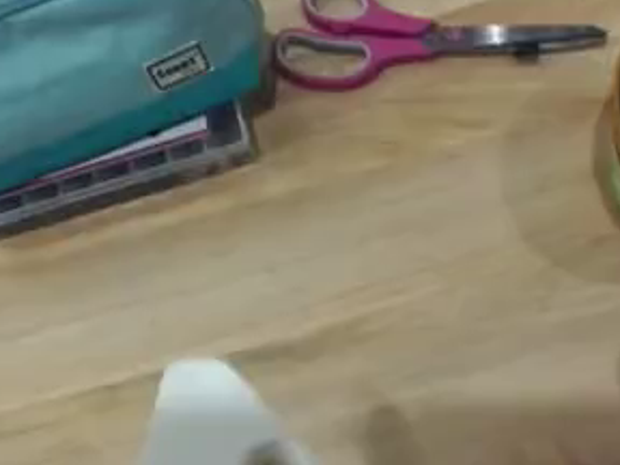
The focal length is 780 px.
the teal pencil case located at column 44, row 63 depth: 465mm
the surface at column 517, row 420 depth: 437mm
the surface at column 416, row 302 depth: 481mm
